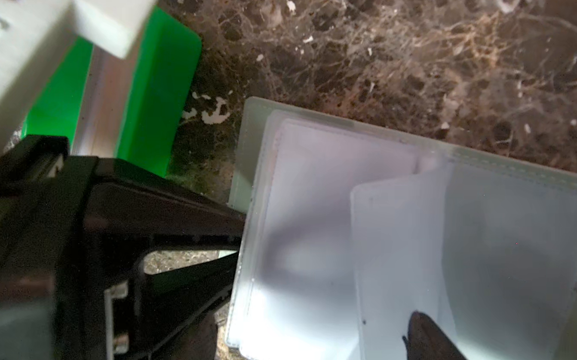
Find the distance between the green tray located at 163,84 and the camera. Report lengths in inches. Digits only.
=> 6.3
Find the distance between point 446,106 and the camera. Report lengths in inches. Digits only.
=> 4.5
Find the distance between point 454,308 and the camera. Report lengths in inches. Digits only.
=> 4.4
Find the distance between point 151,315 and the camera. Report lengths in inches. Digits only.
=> 4.6
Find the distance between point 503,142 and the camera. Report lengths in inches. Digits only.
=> 4.2
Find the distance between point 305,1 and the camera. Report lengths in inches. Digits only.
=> 5.5
